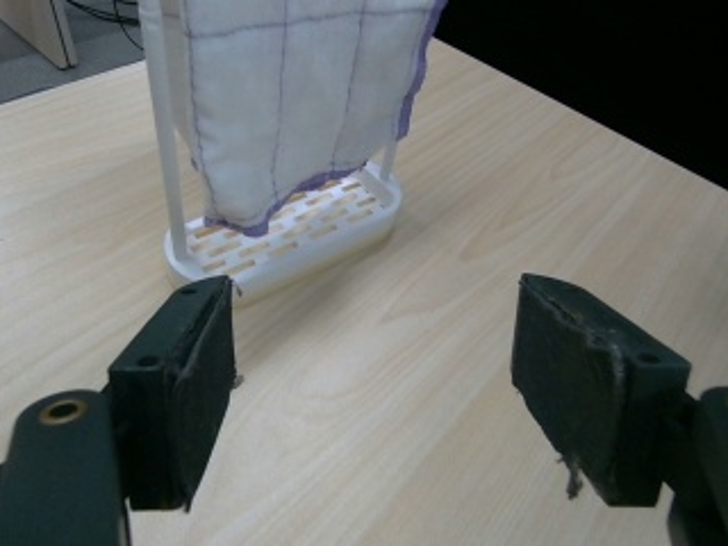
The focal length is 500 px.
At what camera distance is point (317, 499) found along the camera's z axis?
23.2 cm

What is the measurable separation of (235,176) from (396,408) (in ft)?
0.490

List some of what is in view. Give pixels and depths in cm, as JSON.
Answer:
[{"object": "cloth", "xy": [296, 103], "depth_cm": 21.7}]

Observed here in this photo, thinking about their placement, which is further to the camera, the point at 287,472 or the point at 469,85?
the point at 469,85

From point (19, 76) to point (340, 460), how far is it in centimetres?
165.8

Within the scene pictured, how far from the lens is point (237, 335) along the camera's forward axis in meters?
0.280

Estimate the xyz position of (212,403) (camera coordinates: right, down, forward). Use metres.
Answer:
(-0.025, 0.022, 0.080)

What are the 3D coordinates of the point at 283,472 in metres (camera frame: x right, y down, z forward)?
(-0.039, 0.096, 0.236)

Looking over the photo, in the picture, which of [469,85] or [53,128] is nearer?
[53,128]

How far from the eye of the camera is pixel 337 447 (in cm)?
25.0

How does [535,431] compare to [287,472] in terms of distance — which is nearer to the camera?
[287,472]

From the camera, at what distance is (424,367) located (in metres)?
0.291

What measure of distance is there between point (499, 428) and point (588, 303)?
0.672ft

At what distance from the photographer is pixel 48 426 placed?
58 mm

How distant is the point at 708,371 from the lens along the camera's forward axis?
331 millimetres

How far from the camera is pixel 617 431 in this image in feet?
0.235

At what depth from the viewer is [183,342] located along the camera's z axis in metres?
0.073

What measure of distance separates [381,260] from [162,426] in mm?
279
